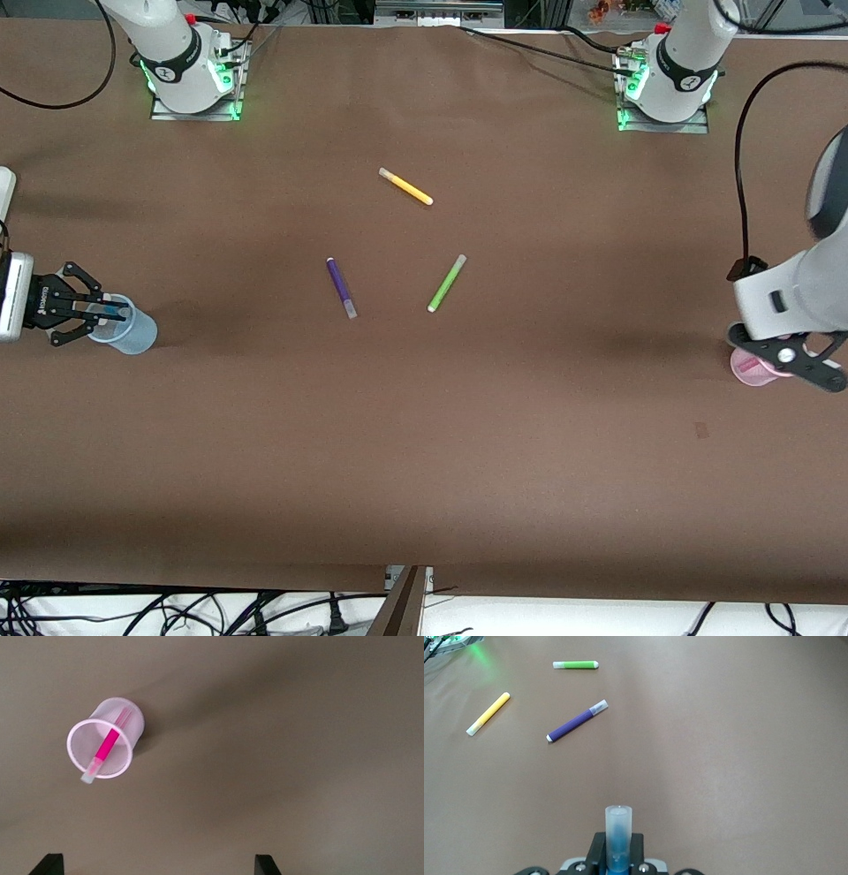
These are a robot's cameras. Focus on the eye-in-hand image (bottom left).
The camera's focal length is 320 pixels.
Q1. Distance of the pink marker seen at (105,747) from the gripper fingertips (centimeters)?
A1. 30.8 centimeters

